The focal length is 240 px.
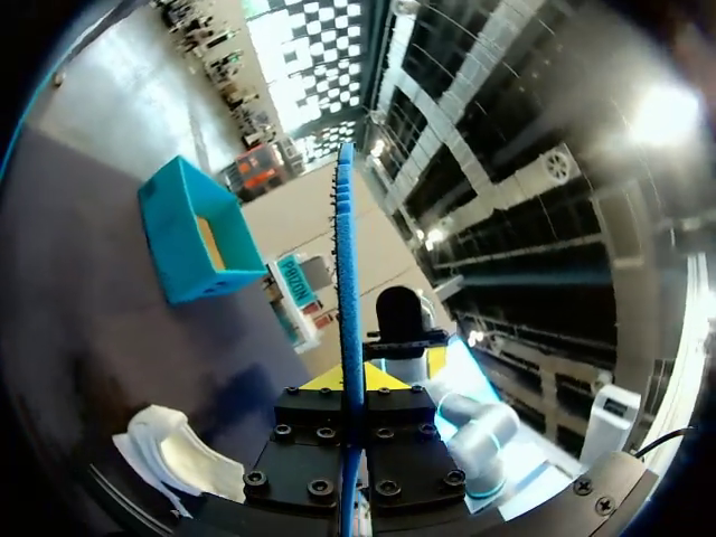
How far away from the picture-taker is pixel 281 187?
265.7 cm

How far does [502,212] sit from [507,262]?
4.446ft

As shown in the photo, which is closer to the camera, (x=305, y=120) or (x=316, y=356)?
(x=316, y=356)

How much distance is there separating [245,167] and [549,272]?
21.633 feet

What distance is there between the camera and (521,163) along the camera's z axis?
11.808ft

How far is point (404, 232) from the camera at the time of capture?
8256 millimetres

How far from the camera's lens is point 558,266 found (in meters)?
3.653

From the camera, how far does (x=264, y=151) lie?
3663 millimetres

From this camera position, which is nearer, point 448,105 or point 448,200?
point 448,105

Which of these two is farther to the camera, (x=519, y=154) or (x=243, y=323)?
(x=519, y=154)

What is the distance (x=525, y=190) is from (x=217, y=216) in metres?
5.072

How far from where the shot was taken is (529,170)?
10.870 feet

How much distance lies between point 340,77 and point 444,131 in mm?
3841

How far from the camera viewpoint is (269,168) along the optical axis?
147.54 inches

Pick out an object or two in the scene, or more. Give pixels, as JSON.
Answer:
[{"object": "insole", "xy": [346, 291]}]

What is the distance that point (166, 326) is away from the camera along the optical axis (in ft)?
1.083

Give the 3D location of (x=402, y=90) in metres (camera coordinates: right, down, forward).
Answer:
(1.273, -5.082, 4.981)

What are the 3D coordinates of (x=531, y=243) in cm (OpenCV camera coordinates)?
(397.3, -70.0, 423.8)
